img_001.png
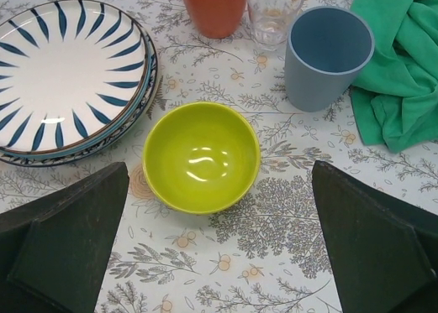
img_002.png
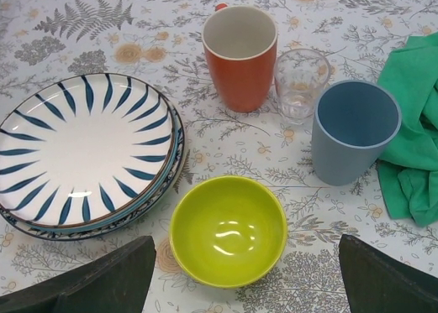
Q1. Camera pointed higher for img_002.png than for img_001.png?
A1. Yes

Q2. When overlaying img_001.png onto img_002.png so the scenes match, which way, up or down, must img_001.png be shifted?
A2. Down

